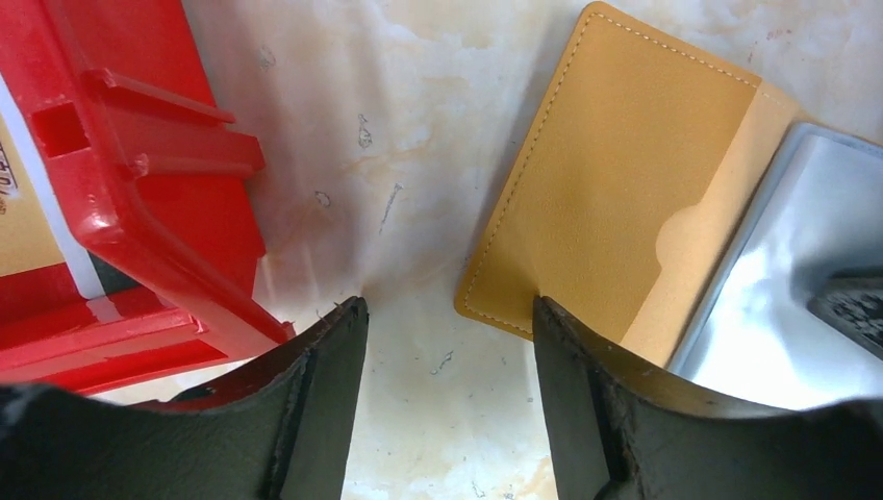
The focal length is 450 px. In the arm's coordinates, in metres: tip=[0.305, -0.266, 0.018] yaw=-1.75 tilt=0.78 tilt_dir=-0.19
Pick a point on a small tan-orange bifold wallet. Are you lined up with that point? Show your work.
Small tan-orange bifold wallet: at (660, 124)
Going straight down, the gripper lands at: (448, 305)
Gap right in the picture ≈ 0.068 m
Gap up in the picture ≈ 0.059 m
Picture right, in the arm's axes = (cos(yaw), sin(yaw)) = (cos(-1.75), sin(-1.75)) = (-0.178, -0.984)
Picture up, in the arm's axes = (-sin(yaw), cos(yaw)) = (0.984, -0.178)
Move = gap right × picture right + gap up × picture up = 0.068 × (-0.178, -0.984) + 0.059 × (0.984, -0.178) = (0.046, -0.077) m
Target = tip + move = (0.305, -0.266) + (0.046, -0.077) = (0.351, -0.343) m
Distance to move = √(0.046² + (-0.077)²) = 0.090 m
Lined up (within 0.02 m)? 0.090 ≥ 0.02, so no
